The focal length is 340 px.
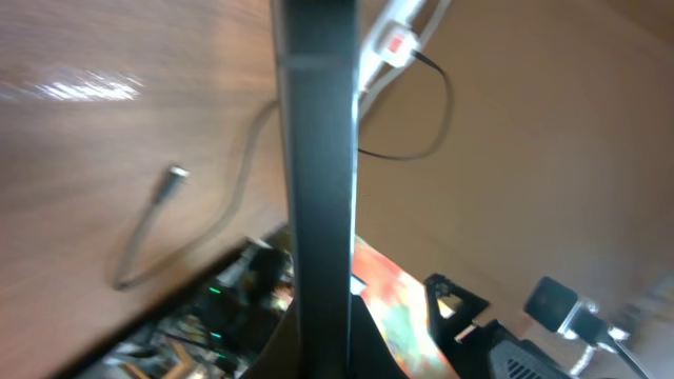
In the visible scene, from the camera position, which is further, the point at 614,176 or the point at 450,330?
the point at 614,176

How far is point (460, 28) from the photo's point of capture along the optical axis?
2.541 feet

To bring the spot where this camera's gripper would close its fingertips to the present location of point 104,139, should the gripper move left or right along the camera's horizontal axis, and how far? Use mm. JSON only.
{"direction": "left", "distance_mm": 139}

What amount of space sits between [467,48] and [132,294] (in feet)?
2.618

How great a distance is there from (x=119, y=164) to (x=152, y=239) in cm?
13.3

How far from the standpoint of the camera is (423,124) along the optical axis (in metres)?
0.862

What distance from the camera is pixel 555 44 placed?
72.7 cm

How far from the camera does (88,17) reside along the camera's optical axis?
0.491 feet

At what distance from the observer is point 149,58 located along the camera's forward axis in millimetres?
191

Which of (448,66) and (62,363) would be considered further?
(448,66)

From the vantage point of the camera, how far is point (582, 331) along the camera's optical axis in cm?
28.6

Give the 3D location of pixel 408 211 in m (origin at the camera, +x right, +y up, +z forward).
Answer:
(0.195, -0.056, 0.948)

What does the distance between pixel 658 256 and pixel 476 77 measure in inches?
23.39

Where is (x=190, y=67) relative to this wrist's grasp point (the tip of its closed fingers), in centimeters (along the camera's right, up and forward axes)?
(-9.6, 11.5, 12.9)

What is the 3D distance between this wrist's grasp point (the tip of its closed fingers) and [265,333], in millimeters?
472

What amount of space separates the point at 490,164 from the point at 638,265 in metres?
0.420

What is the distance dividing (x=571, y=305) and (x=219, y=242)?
452mm

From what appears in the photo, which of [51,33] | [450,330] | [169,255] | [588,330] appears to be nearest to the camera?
[51,33]

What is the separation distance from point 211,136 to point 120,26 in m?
0.141

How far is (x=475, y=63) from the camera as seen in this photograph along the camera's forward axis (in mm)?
784

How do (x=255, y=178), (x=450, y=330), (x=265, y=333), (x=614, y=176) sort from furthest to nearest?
(x=614, y=176) > (x=265, y=333) > (x=255, y=178) > (x=450, y=330)

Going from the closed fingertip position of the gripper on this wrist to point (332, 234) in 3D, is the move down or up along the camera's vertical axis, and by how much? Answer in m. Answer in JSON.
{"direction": "up", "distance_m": 0.027}

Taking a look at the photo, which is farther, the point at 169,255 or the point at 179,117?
the point at 169,255

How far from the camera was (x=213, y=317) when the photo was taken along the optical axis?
526 millimetres

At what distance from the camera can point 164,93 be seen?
0.220 m

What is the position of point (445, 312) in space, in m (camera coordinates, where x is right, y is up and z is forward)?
(0.108, -0.122, 0.340)

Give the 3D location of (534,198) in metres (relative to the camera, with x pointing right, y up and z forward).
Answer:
(0.481, -0.019, 0.829)
